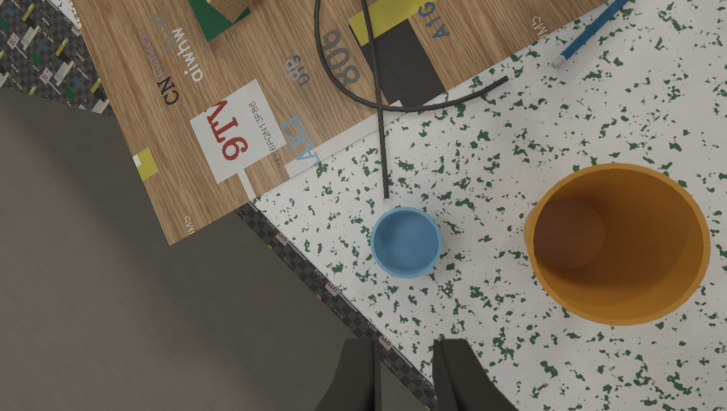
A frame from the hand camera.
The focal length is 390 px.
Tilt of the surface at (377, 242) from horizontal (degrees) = 86
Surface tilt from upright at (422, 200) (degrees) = 90
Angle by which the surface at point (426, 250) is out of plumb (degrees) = 90
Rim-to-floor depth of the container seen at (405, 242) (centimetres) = 2.7
